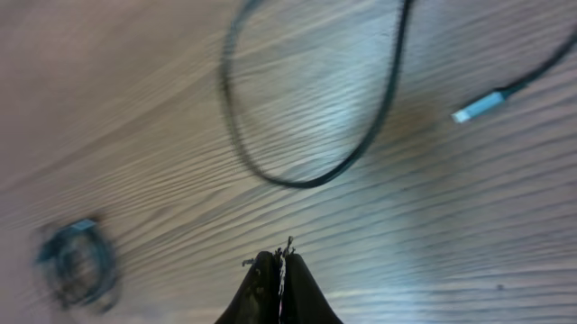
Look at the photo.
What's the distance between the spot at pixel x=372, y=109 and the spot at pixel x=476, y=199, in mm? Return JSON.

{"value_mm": 97}

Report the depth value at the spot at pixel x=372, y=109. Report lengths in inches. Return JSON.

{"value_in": 8.5}

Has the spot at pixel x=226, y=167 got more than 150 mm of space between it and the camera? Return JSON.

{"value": true}

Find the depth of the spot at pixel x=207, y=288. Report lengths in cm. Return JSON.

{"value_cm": 31.1}

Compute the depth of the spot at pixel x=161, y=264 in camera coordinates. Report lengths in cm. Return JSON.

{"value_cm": 32.5}

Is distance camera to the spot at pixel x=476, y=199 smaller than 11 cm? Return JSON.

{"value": false}

